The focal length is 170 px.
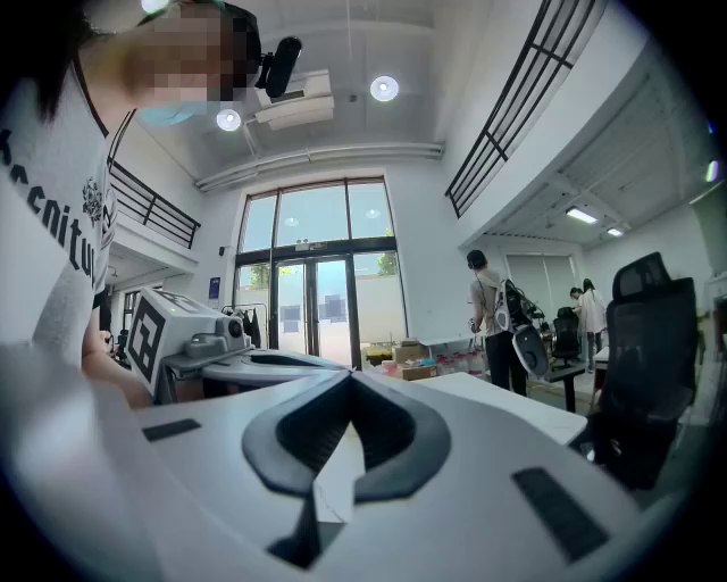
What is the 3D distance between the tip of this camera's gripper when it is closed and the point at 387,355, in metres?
2.78

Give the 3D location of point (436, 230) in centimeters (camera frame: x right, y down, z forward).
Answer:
(157.4, -115.2, 300.0)

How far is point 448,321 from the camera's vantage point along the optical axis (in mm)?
2727

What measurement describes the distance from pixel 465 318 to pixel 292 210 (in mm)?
4093

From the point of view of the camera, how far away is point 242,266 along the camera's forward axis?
10.826 ft

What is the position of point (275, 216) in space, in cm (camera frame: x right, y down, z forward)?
(-174.2, -163.1, 343.0)

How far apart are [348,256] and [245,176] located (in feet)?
9.83

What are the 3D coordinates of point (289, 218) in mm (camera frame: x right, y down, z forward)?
(-1418, -1556, 3444)

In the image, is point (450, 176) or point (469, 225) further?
point (450, 176)

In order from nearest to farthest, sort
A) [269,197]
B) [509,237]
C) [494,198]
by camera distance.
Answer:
1. [494,198]
2. [509,237]
3. [269,197]

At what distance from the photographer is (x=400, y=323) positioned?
303.3cm

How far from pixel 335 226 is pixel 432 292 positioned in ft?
7.38

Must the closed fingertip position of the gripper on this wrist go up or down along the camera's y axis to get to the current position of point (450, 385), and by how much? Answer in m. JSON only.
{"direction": "down", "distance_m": 0.391}

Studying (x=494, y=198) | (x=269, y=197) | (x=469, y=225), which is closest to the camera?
(x=494, y=198)

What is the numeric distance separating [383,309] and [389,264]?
2.901 feet

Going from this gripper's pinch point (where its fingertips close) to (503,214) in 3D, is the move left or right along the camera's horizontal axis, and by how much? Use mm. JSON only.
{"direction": "right", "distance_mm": 2085}

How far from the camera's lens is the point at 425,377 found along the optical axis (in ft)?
6.33

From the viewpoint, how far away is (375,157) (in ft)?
10.73

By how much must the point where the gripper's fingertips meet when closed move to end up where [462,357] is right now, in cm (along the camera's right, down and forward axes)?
(147.5, 85.7, 190.5)

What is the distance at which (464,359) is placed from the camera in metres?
2.01

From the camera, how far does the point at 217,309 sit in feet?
9.35

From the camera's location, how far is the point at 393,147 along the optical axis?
9.820 feet

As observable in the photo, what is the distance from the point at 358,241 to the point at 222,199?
3540mm

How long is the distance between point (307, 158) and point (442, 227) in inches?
123.30

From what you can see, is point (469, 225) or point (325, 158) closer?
point (469, 225)

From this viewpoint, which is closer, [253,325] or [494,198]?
[494,198]

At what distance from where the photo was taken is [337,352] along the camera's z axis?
3003 mm
